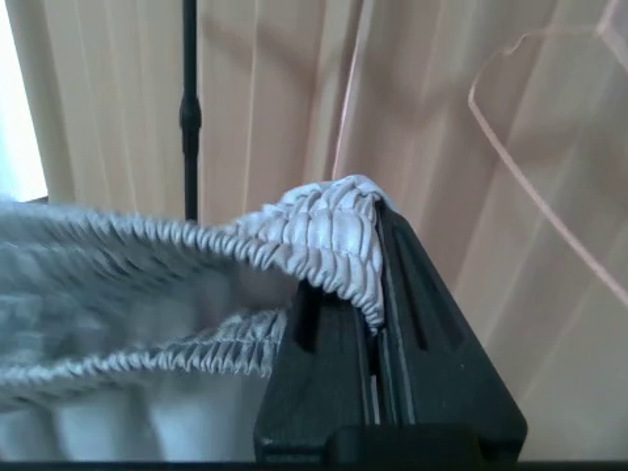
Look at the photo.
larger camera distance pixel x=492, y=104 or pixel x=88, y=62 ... pixel x=88, y=62
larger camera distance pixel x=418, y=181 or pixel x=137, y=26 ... pixel x=137, y=26
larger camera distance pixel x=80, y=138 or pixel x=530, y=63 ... pixel x=80, y=138
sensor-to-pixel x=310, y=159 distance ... 78.8 centimetres
